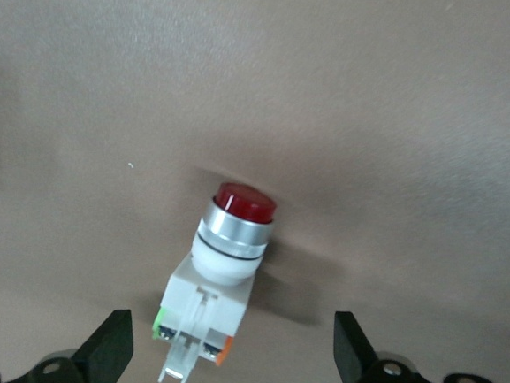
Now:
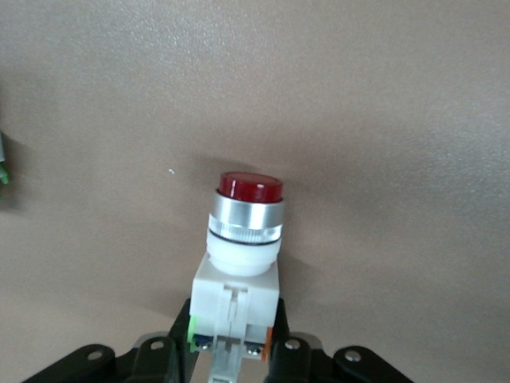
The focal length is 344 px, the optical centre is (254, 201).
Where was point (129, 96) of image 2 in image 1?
[90, 90]
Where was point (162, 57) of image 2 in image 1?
[123, 53]
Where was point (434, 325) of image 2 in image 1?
[387, 328]
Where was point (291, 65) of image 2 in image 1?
[248, 64]
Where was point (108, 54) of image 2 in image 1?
[70, 47]
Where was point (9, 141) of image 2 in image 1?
out of view
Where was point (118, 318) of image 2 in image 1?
[77, 311]
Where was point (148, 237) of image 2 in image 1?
[107, 230]
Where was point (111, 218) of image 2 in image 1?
[72, 210]
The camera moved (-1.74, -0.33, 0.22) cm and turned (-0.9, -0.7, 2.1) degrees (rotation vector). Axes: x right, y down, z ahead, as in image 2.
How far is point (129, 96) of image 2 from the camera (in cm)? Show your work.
Match in image 1: (90, 90)
Lens distortion: small
Corrected for the turn = (90, 90) rotated by (0.9, 0.7, -2.1) degrees = (90, 91)
Parallax in x = 90 - 129 = -39 px
Pixels from centre = 90 - 254 = -164 px
Depth = (focal length * move right - pixels from centre * move ahead) / parallax = (344 * (-1.74) - (-164) * 0.22) / (-39) = (-598.56 - (-36.08)) / (-39) = -562.48 / (-39) = 14.4 cm
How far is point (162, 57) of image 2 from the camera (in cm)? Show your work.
Match in image 1: (123, 53)
Lens distortion: small
Corrected for the turn = (123, 53) rotated by (0.9, 0.7, -2.1) degrees = (121, 52)
Parallax in x = 121 - 162 = -41 px
Pixels from centre = 121 - 254 = -133 px
Depth = (focal length * move right - pixels from centre * move ahead) / parallax = (344 * (-1.74) - (-133) * 0.22) / (-41) = (-598.56 - (-29.26)) / (-41) = -569.3 / (-41) = 13.9 cm
